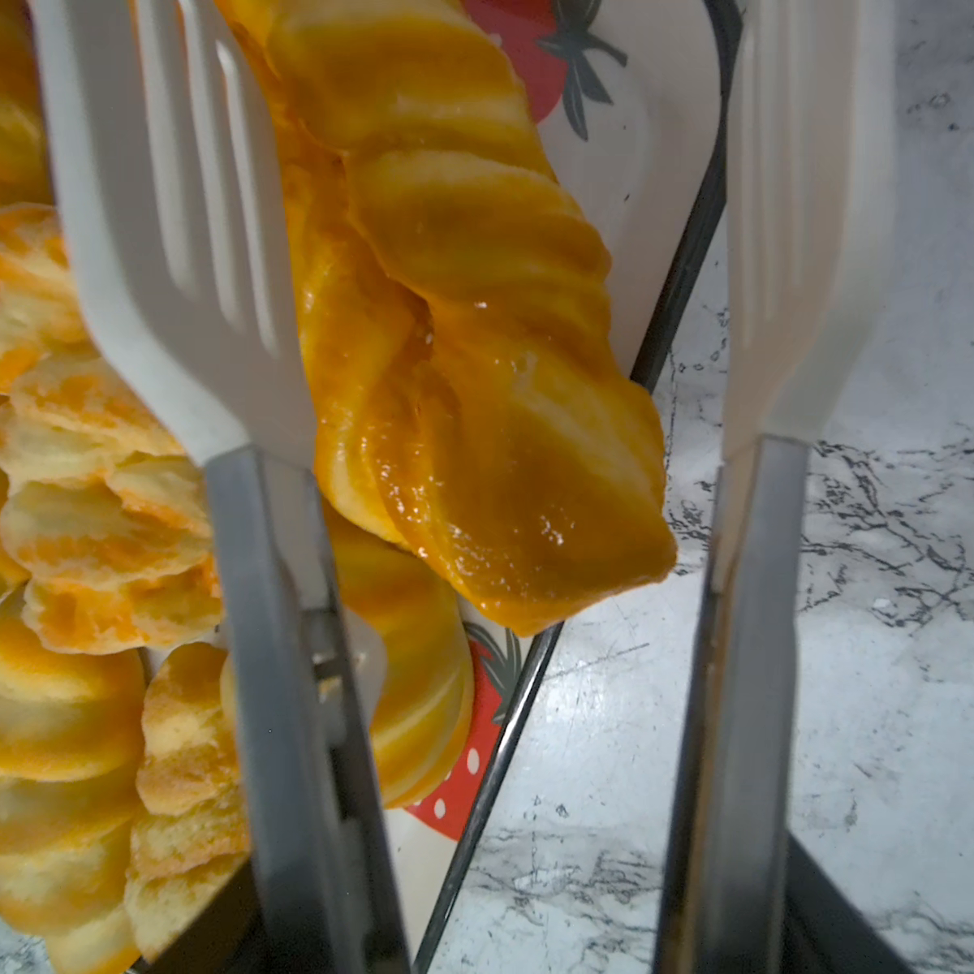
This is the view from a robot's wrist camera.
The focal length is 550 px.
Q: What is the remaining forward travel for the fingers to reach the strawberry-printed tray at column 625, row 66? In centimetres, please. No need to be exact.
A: 11
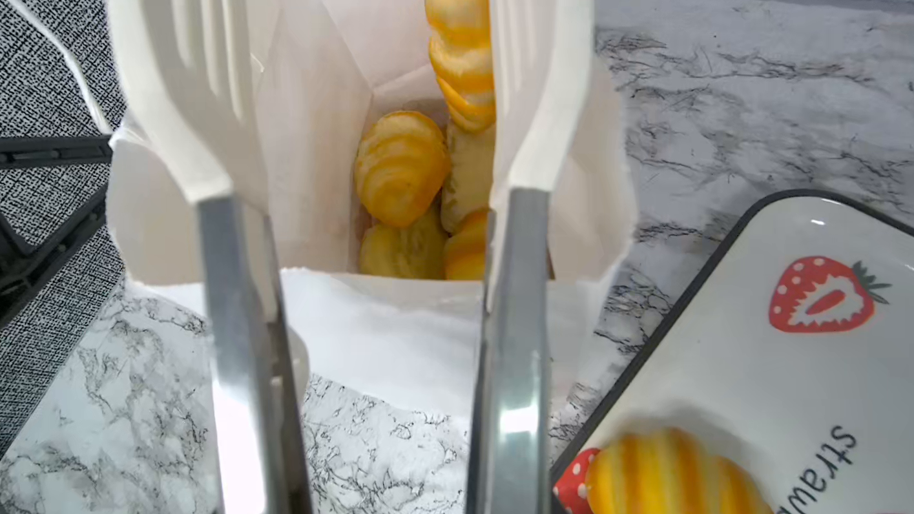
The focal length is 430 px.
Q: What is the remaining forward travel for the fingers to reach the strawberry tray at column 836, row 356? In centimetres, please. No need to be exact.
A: 14
